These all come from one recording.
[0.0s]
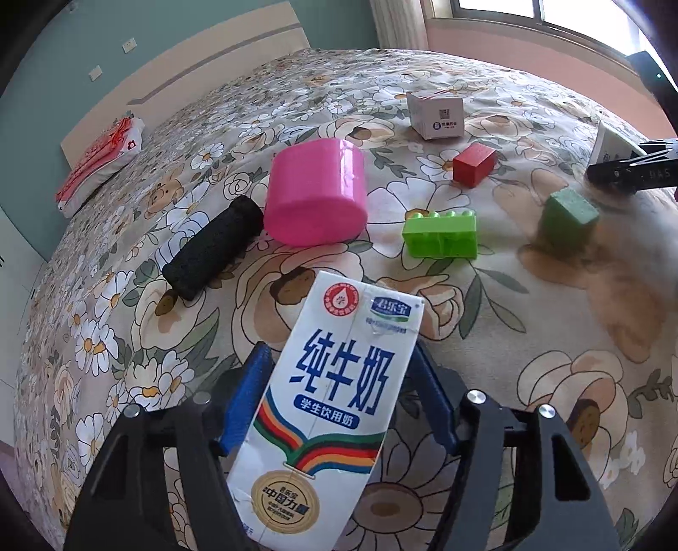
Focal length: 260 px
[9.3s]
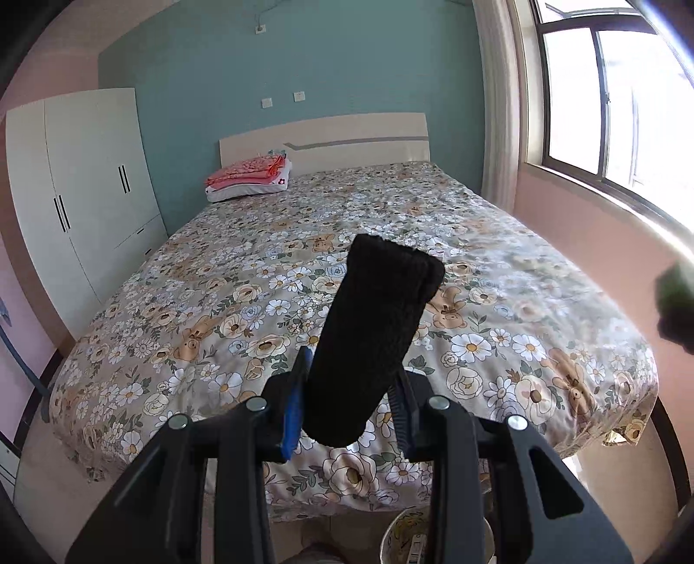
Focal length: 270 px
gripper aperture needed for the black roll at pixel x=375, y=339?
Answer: That'd be about 2.9 cm.
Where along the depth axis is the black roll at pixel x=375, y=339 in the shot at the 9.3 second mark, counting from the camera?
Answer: 8.2 cm.
